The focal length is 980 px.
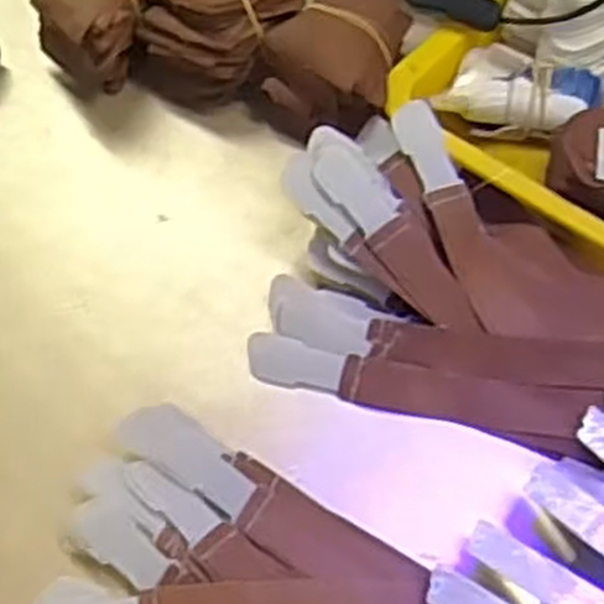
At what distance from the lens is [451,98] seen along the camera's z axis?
1.970 ft

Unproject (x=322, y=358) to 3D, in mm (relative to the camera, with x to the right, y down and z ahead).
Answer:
(10, 29, 531)

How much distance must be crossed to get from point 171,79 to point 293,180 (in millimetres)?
153

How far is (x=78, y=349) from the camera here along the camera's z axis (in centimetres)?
55.2

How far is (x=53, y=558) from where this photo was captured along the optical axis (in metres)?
0.488

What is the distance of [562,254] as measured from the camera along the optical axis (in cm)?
54.9

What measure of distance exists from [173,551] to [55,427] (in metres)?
0.101

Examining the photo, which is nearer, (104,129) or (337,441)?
(337,441)

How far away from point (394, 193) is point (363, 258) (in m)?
0.039

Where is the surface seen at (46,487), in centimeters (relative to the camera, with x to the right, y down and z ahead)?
(-13.2, 9.5, 51.0)

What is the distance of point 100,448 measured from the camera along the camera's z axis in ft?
1.708

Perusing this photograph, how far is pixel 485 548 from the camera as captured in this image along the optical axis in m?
0.462

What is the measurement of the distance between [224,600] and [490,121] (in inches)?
12.37

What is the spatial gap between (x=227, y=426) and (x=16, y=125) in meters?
0.260

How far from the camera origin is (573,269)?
0.546 meters

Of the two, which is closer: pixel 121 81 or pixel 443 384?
pixel 443 384

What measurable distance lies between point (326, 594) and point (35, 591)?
0.459 feet

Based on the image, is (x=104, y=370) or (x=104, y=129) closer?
(x=104, y=370)

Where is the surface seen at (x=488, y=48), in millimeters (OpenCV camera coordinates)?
(117, -160, 612)

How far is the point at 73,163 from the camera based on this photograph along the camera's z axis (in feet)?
2.031

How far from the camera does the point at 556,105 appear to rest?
0.574 meters
